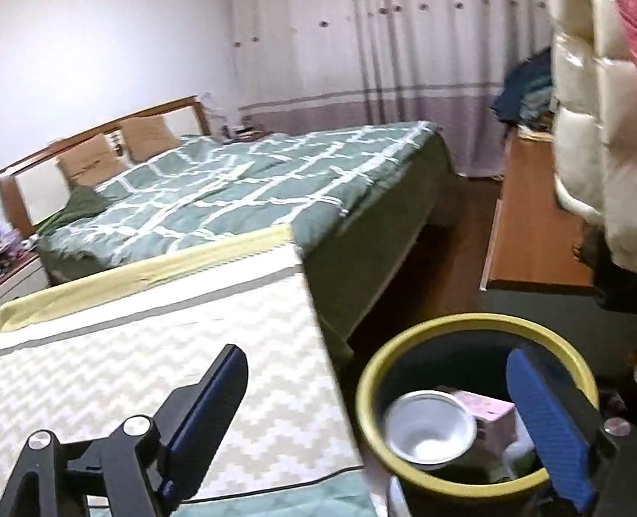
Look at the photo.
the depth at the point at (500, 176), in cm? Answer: 267.7
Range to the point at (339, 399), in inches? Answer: 11.3
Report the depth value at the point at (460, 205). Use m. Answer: 2.450
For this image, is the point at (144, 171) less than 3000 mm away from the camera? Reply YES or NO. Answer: YES
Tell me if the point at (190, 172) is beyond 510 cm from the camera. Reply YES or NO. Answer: NO
